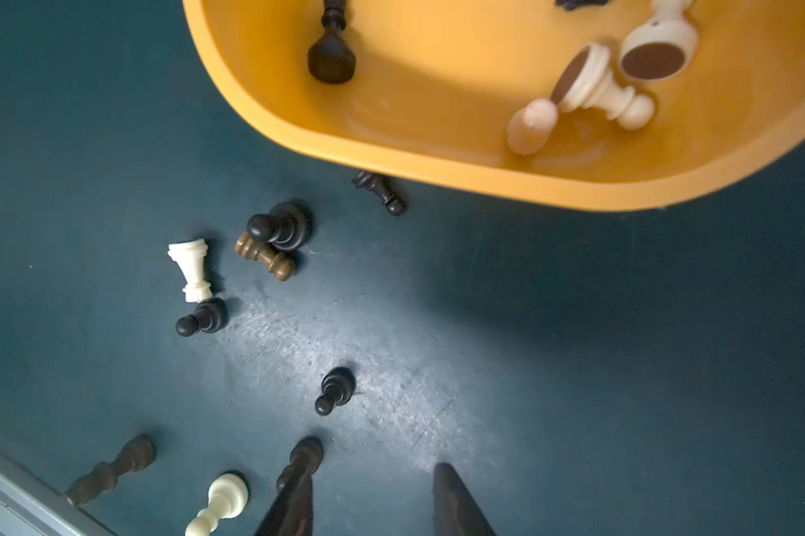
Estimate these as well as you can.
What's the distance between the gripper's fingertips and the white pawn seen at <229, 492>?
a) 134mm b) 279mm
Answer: a)
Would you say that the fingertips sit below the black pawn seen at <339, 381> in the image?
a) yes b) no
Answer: a)
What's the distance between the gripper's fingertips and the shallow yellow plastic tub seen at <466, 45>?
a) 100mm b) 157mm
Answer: b)
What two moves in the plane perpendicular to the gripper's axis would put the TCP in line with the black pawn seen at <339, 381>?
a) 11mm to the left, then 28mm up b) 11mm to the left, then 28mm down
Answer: b)
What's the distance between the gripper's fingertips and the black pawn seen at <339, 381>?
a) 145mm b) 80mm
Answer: b)
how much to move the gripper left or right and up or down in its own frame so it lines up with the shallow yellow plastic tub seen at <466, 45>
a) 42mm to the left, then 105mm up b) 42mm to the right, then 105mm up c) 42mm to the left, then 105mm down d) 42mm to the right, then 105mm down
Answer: b)
